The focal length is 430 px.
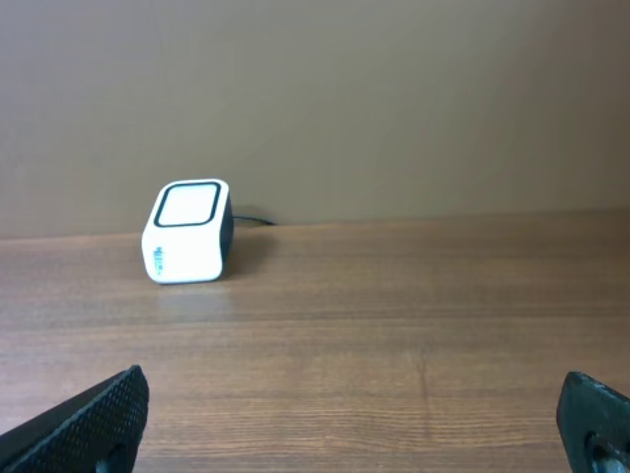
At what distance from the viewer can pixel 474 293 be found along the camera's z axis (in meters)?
0.447

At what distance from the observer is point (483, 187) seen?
611mm

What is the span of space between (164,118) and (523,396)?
21.17 inches

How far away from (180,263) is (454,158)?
1.288 feet

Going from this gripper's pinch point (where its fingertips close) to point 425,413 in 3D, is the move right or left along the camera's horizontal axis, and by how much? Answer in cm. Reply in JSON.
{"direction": "right", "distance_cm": 7.5}

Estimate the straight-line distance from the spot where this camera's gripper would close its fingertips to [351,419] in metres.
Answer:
0.244

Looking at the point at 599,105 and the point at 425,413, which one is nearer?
the point at 425,413

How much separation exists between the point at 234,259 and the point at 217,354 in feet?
0.598

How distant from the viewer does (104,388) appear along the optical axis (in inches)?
3.33

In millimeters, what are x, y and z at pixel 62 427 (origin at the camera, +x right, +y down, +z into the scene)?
(-41, 31, 72)

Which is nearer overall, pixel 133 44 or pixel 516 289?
pixel 516 289

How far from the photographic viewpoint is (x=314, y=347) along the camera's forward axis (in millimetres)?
394

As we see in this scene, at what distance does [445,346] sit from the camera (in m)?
0.378

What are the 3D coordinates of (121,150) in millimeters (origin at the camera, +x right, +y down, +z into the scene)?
(-268, -120, 617)

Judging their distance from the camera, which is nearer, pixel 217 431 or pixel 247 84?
pixel 217 431

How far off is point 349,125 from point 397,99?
0.238 ft

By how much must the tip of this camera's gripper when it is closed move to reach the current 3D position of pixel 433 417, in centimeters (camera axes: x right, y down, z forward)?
(8.0, 10.0, 21.5)

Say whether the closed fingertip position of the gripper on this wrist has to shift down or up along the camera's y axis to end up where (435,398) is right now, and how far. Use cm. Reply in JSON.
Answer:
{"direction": "down", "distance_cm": 9.2}

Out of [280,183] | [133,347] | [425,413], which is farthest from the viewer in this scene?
[280,183]

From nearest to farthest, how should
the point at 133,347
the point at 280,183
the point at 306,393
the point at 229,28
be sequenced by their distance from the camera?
the point at 306,393 < the point at 133,347 < the point at 229,28 < the point at 280,183

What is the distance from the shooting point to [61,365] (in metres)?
0.404

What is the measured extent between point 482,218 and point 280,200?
0.994 ft

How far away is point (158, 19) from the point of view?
1.771ft

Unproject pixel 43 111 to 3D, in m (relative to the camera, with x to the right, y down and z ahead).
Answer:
(-0.360, -0.167, 0.598)

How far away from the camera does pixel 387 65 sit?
54.7 centimetres

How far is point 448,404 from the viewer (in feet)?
1.043

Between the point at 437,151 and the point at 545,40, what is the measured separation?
19.5 cm
